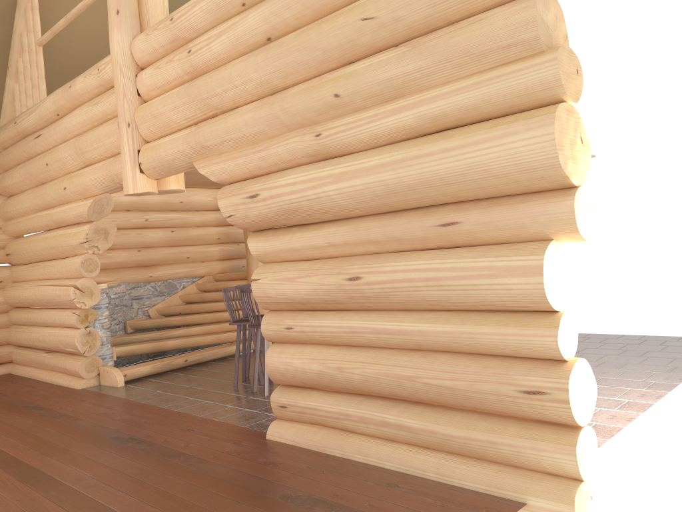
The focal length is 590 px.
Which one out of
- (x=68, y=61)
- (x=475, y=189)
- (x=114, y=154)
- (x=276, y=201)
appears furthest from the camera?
(x=68, y=61)

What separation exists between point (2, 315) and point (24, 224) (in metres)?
1.97

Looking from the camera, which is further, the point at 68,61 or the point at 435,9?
the point at 68,61

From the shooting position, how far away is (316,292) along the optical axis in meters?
5.00

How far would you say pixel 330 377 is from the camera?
4.95m

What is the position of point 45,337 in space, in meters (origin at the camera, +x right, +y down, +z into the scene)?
(-4.76, 1.30, 9.52)

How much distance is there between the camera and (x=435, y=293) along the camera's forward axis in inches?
164

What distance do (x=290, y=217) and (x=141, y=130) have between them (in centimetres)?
285

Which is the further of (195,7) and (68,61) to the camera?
(68,61)

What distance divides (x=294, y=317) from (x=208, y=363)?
16.8ft

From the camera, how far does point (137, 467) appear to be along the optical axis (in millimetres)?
5020

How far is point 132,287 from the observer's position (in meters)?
10.7

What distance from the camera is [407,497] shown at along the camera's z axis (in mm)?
3957

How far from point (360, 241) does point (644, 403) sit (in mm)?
3188

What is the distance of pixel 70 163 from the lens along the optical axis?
337 inches

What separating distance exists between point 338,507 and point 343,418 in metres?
1.06

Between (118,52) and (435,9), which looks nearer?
(435,9)

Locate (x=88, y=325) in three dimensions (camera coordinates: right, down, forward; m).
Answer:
(-3.77, 1.03, 8.81)

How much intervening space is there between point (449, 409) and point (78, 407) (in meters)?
5.32

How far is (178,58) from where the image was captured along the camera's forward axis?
6.43m

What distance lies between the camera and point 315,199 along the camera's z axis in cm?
491

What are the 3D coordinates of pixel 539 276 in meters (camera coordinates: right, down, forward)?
(1.21, 0.12, 3.60)

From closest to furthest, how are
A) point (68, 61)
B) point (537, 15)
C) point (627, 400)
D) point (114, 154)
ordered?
point (537, 15)
point (627, 400)
point (114, 154)
point (68, 61)
